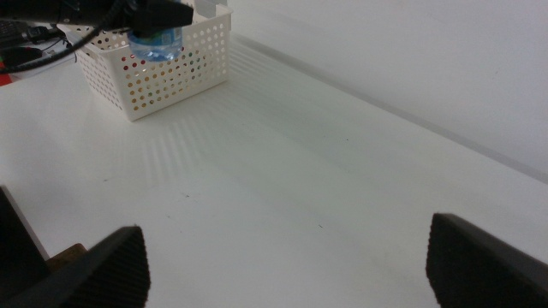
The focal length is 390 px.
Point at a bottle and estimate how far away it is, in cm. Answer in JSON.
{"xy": [157, 43], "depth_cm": 45.2}
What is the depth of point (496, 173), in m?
0.61
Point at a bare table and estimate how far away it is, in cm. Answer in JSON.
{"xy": [299, 162], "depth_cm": 60.7}
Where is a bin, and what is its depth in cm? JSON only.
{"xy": [163, 73], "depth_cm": 69.0}
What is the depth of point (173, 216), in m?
0.53
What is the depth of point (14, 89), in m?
0.78
